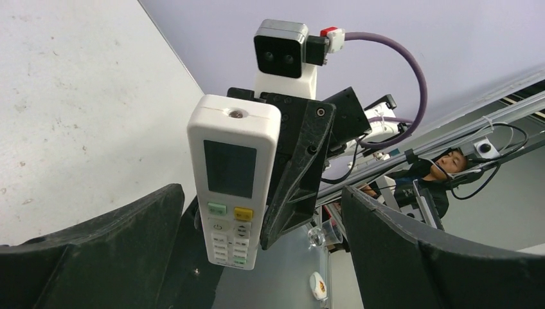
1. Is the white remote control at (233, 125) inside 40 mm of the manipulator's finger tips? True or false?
False.
